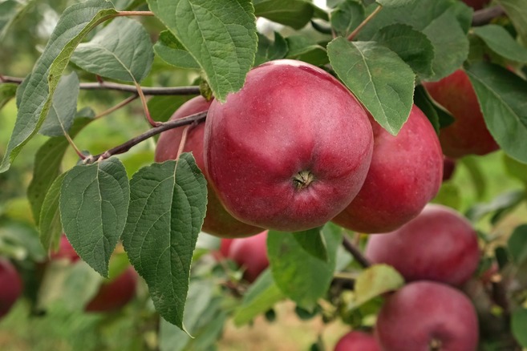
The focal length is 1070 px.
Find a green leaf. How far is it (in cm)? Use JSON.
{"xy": [165, 229], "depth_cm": 50.3}
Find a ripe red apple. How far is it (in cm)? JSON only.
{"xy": [289, 147], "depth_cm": 49.3}
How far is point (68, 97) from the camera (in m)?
0.575
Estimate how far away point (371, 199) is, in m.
0.554
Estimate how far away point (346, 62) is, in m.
0.519
